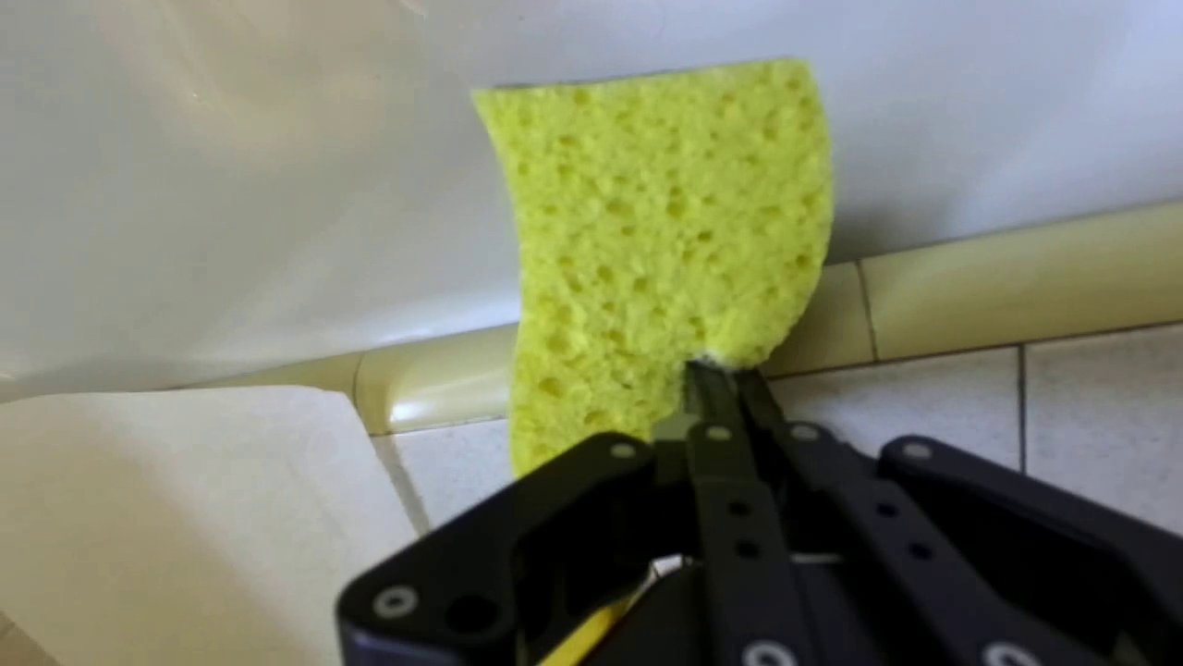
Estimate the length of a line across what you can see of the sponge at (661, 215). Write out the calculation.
Real size ≈ 7.3 cm
Opposite edges: (647, 75), (681, 400)
Size in pixels = √((681 - 647)² + (400 - 75)²) = 327 px
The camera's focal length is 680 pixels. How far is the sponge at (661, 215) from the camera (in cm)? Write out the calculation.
Distance from the camera = focal length × real size / size in pixels = 680 × 7.3 / 327 = 15.2 cm
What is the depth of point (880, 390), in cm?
17.2
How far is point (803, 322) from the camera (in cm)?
17.1
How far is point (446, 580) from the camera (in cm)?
8.9
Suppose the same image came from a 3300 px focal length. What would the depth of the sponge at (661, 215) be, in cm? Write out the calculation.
Distance from the camera = focal length × real size / size in pixels = 3300 × 7.3 / 327 = 73.7 cm
